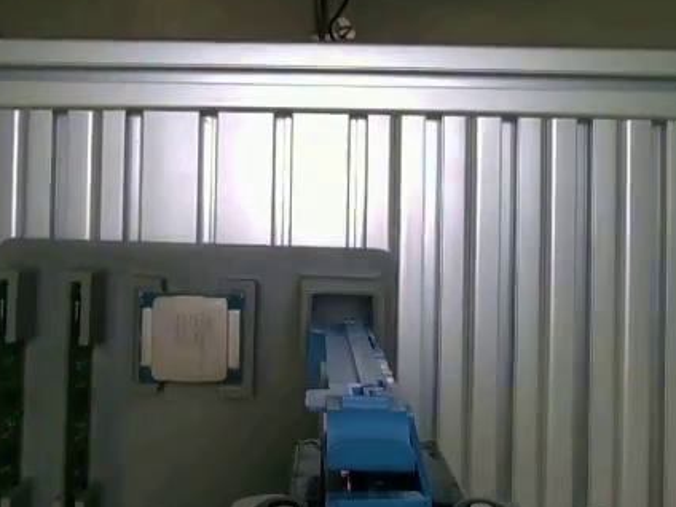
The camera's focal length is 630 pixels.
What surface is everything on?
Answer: A ribbed silver metal surface.
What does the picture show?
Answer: A blue gripper reaches over a grey plate holding a square chip and dark upright strips, on a ribbed metal surface.
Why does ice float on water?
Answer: Ice is less dense than liquid water.
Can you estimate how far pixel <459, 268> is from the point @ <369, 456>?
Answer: around 22.8 cm
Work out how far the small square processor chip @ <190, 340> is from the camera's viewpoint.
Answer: around 30.7 cm
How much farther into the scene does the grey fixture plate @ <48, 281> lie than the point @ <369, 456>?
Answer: around 20.2 cm
